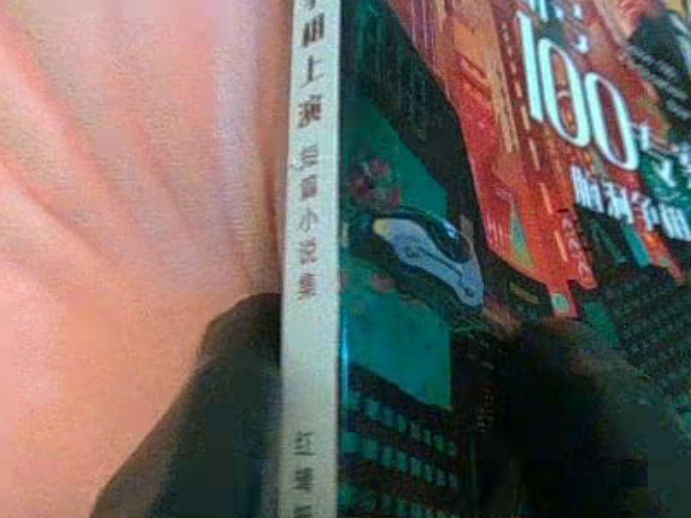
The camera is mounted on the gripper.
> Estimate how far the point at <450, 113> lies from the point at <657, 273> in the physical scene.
About 61 mm.
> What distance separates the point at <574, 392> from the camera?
About 76 mm.
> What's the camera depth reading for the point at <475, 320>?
About 98 mm.
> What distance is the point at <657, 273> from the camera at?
About 146 mm.
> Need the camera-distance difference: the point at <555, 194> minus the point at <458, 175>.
About 23 mm.
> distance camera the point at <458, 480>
About 83 mm.
